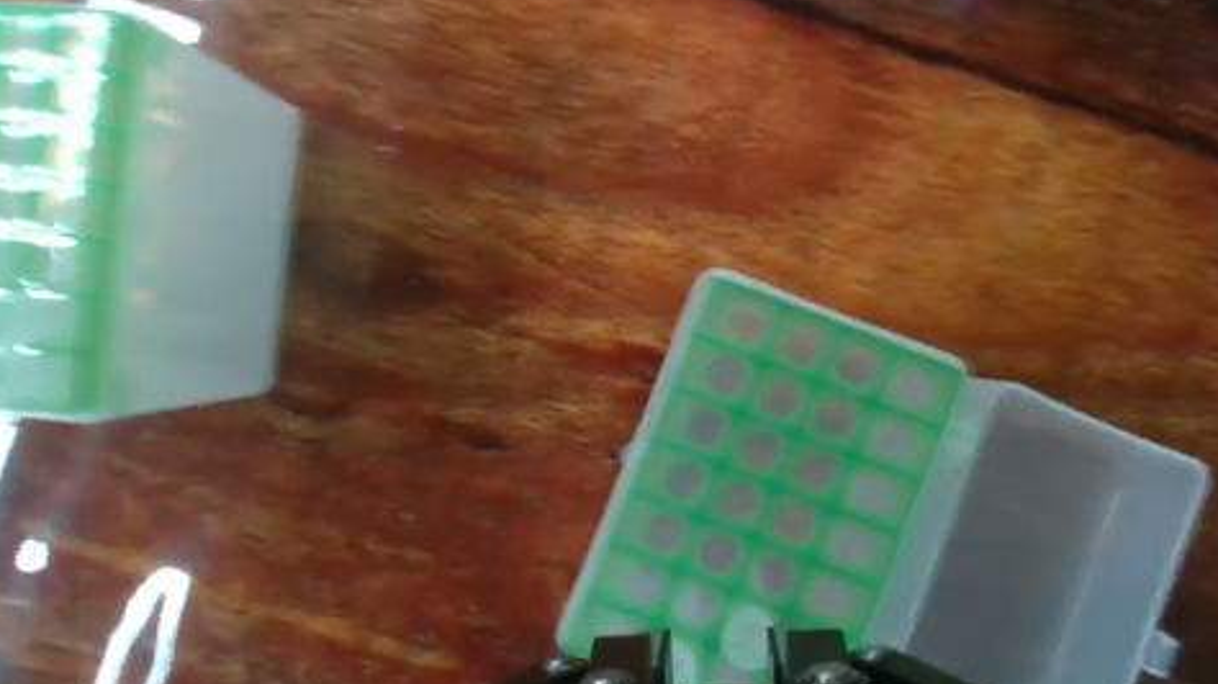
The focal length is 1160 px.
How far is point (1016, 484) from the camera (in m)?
0.47
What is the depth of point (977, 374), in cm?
48.0
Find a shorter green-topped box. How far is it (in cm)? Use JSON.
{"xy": [101, 150], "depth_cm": 34.9}
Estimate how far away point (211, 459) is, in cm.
48.6
